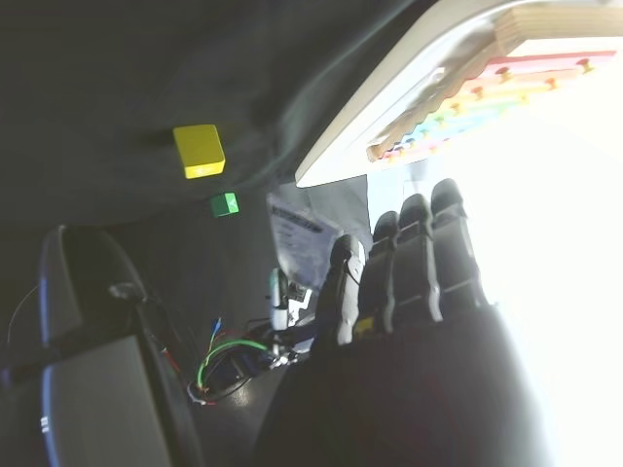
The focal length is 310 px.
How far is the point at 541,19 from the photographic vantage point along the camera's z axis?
16.8cm
